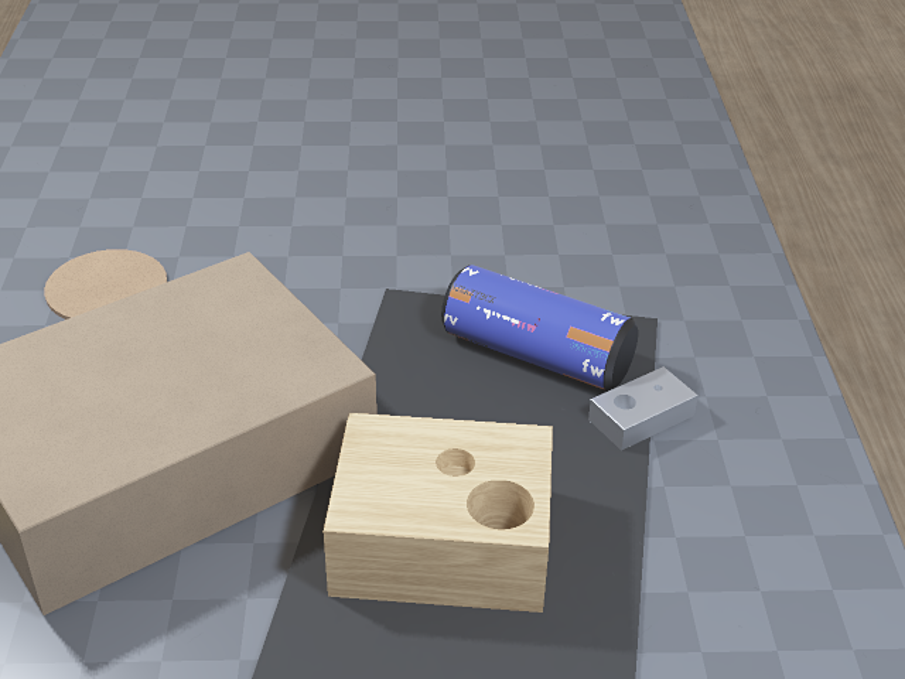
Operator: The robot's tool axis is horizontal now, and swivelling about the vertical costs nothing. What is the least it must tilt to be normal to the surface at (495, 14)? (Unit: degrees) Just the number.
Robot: 90
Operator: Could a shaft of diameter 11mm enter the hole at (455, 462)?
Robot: Yes
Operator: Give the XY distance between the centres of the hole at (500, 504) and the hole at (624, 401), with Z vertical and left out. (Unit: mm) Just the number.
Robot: 159
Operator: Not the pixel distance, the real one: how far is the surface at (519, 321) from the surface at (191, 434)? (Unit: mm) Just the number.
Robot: 251
